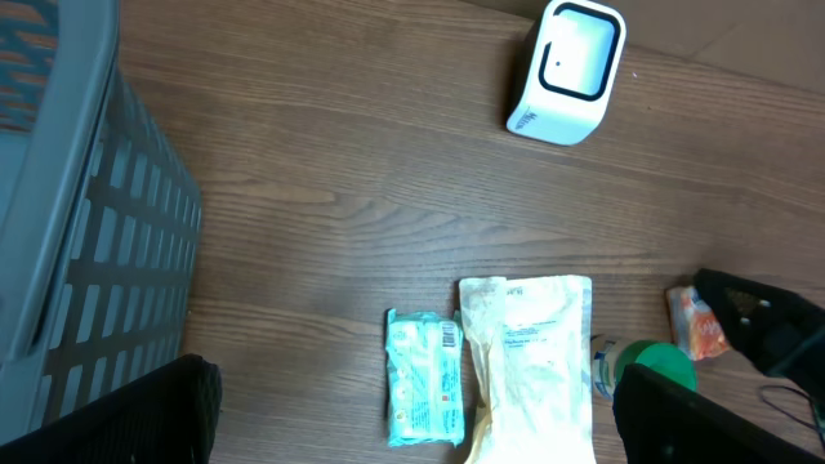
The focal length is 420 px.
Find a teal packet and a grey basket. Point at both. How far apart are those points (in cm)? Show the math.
Teal packet: at (426, 335), depth ≈ 40.3 cm
Grey basket: at (101, 195), depth ≈ 18.3 cm
Difference across the image ≈ 18.9 cm
Depth difference = 40.3 - 18.3 = 22.0 cm
Straight-line distance = √(difference across the image² + depth difference²) = √(18.9² + 22.0²) = 29.0 cm
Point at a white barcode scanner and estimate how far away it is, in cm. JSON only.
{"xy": [574, 43], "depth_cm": 41.4}
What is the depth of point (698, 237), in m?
0.496
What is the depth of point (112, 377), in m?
0.221
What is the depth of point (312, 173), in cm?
43.0
